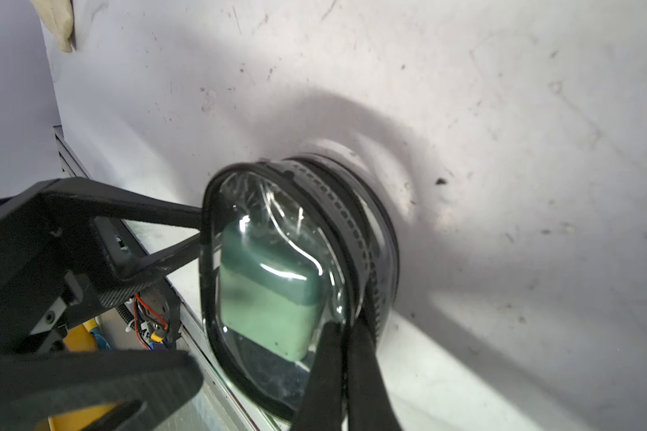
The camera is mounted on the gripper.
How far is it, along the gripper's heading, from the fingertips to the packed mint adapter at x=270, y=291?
0.9 cm or so.

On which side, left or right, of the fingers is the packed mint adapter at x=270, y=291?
Left, no doubt.

